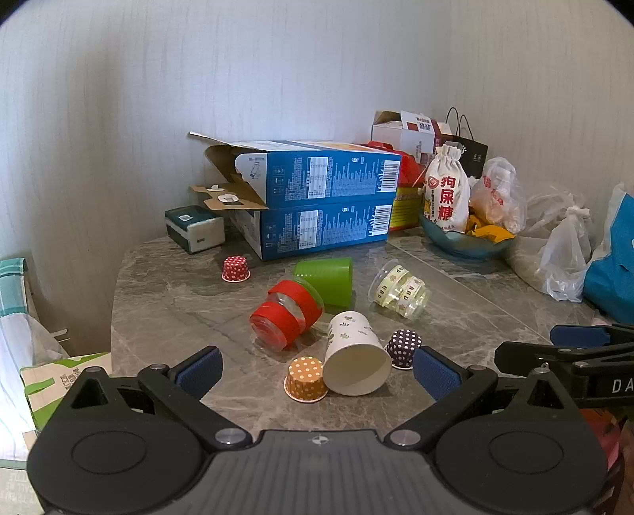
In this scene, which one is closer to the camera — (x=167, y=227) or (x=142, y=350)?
(x=142, y=350)

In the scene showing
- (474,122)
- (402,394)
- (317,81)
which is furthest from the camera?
(474,122)

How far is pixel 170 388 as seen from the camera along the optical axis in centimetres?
7.6

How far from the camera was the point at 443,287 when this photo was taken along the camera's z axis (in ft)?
1.651

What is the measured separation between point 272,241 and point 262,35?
1.729 ft

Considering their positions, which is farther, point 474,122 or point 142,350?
point 474,122

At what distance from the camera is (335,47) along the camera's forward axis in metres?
0.624

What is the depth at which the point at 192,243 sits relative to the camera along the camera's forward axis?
551 mm

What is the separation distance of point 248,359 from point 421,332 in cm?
23.4

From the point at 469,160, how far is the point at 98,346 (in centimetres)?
132.9

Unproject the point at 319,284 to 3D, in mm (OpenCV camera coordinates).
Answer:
(4, 4, 406)

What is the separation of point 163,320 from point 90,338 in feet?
1.616

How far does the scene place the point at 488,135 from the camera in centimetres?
83.3

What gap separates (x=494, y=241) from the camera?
52.6cm

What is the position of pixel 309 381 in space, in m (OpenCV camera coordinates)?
(-0.007, 0.098, 0.280)

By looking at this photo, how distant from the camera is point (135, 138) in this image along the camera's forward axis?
504 mm

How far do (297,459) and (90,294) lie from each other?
79.0cm

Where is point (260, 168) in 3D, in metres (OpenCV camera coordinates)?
(-0.090, -0.181, 0.446)

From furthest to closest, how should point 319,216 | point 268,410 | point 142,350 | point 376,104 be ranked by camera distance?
point 376,104, point 319,216, point 142,350, point 268,410

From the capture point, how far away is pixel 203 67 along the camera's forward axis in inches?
19.79

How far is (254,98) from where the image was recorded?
0.605m

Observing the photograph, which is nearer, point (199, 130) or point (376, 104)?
point (199, 130)

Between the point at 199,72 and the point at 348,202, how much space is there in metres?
0.461
